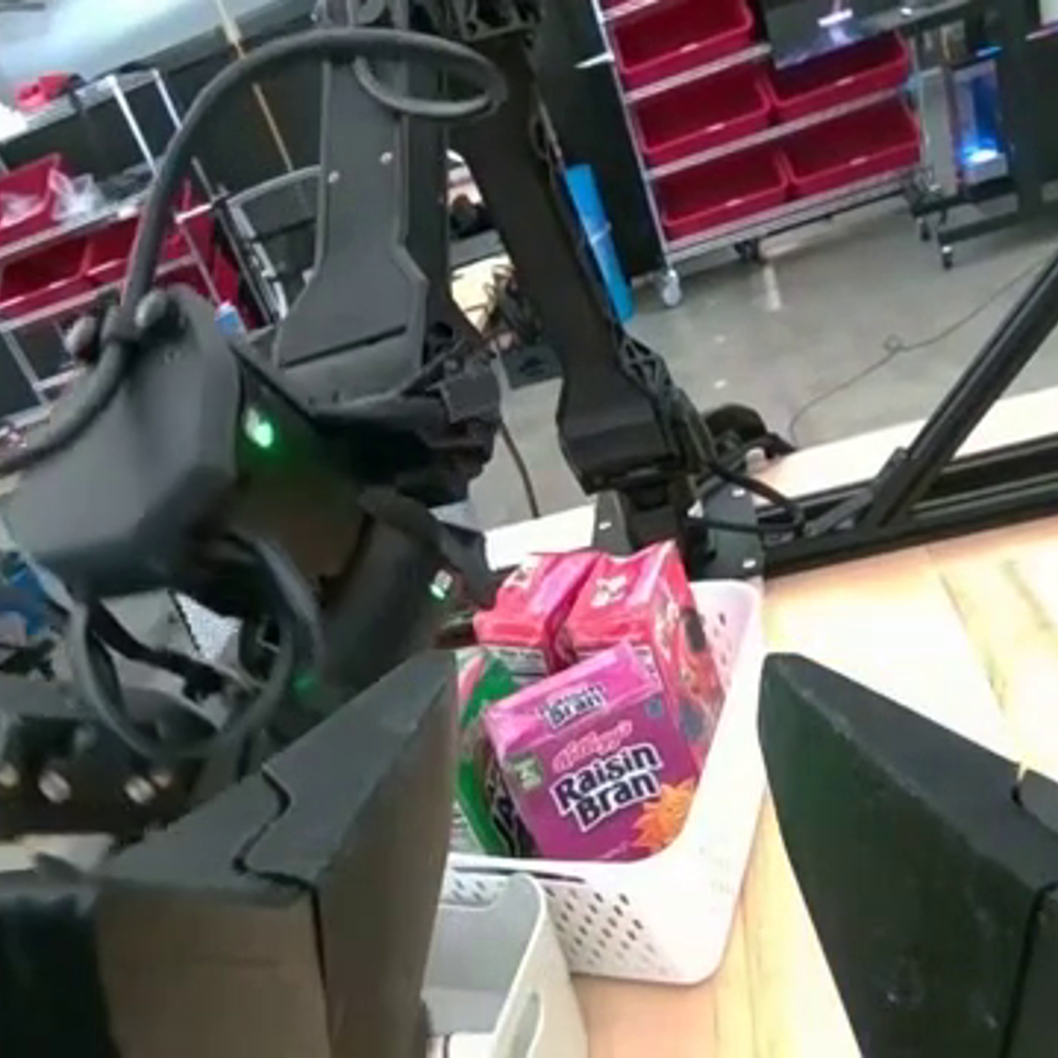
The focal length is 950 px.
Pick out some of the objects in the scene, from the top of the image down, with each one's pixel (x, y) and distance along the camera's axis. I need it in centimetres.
- red plastic bin: [883, 63], 407.7 cm
- red plastic bin: [677, 124], 432.0 cm
- red plastic bin: [830, 157], 438.3 cm
- red plastic bin: [712, 195], 447.5 cm
- purple Raisin Bran box: [595, 756], 39.1 cm
- white plastic basket: [668, 915], 38.2 cm
- white plastic container: [495, 980], 43.0 cm

